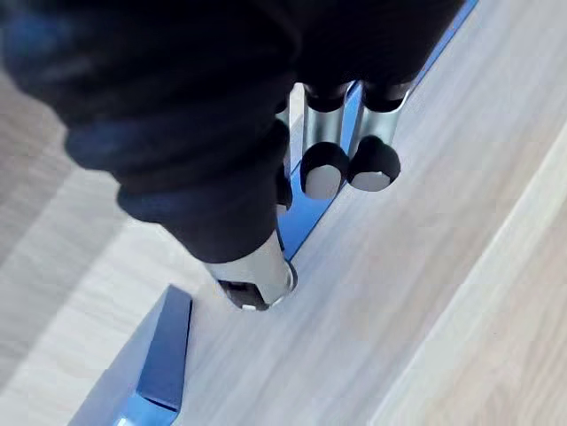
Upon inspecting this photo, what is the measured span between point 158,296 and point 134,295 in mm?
29

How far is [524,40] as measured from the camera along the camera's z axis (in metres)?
0.139

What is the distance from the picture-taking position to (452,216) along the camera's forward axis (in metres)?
0.117

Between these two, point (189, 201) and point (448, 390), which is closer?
point (189, 201)

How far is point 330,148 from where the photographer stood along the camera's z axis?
0.113 m

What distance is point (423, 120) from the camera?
0.573 ft

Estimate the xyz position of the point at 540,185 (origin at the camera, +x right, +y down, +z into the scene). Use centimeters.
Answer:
(10.4, -1.5, 10.2)

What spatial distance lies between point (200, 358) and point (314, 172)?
0.676ft

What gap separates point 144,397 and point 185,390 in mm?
46

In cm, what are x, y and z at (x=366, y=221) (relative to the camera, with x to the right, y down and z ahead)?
(5.6, -0.1, 16.3)

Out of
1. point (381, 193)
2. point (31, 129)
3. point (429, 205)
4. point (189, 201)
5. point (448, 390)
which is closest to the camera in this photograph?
point (189, 201)

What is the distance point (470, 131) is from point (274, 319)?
0.159 m

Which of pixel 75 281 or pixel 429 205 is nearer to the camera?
pixel 429 205

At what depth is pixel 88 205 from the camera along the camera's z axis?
13.02 inches

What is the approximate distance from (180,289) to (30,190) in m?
0.212

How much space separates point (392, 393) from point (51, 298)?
0.392m

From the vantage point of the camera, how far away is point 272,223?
0.277 ft

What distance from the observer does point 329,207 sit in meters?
0.210

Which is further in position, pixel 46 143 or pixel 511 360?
pixel 46 143

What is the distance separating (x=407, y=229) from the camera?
0.437 feet

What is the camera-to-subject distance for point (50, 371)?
0.325 meters

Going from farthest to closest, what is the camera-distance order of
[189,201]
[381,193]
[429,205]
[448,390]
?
1. [381,193]
2. [429,205]
3. [448,390]
4. [189,201]

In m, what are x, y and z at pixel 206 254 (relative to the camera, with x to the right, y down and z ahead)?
(-0.020, 0.009, 0.079)
